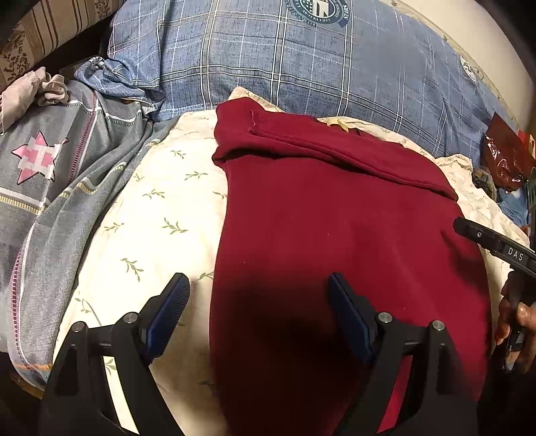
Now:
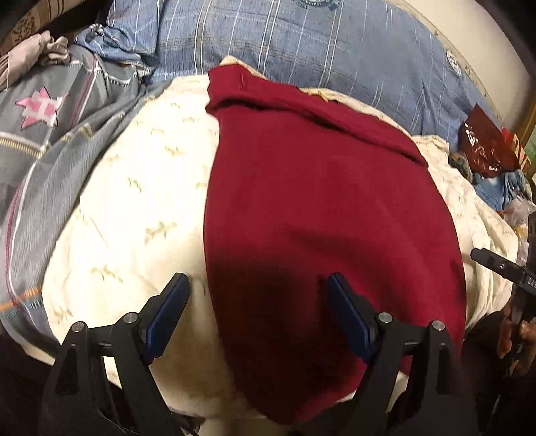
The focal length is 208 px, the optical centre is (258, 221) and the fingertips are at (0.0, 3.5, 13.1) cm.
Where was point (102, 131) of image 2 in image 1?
[102, 186]
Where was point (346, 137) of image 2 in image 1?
[372, 180]
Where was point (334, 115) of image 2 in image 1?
[357, 155]
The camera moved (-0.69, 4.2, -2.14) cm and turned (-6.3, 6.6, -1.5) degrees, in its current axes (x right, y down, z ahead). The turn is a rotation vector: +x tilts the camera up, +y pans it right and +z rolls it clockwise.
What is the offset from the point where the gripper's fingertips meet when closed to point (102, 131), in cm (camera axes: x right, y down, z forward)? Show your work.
In image 1: (102, 186)
Lens distortion: too large to triangulate
Estimated depth ≈ 16.9 cm
Right of the camera ≈ -17.7 cm
Down from the camera ≈ -10.1 cm
From the fingertips = (right, down, depth) - fingertips = (-17.7, -10.1, 16.9) - (0.0, 3.5, 13.1) = (-17.7, -13.6, 3.8) cm
Between the fingers? no
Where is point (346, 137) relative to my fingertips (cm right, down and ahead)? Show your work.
In image 1: (372, 180)
Lens distortion: too large to triangulate
Estimated depth ≈ 23.9 cm
Right of the camera ≈ 11.5 cm
Down from the camera ≈ -11.0 cm
From the fingertips = (right, down, depth) - fingertips = (11.5, -11.0, 23.9) - (0.0, 3.5, 13.1) = (11.5, -14.5, 10.8) cm
Between the fingers? no
